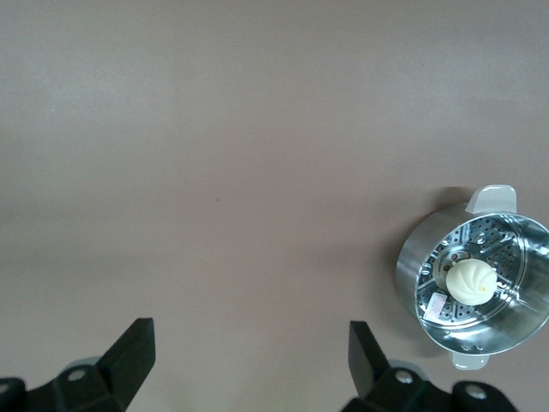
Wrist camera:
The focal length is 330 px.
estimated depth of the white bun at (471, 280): 0.55 meters
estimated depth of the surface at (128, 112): 0.50 meters
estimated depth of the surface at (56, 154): 0.50 meters
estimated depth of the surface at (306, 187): 0.54 meters
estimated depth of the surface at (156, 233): 0.54 meters
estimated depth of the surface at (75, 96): 0.49 meters
